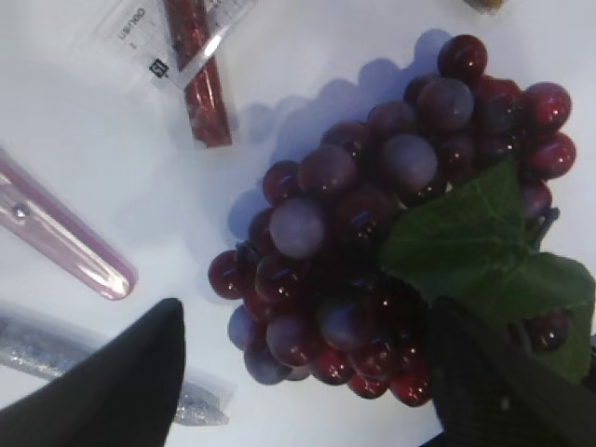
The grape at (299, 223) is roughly 0.7 in across.
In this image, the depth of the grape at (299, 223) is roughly 5.2 in.
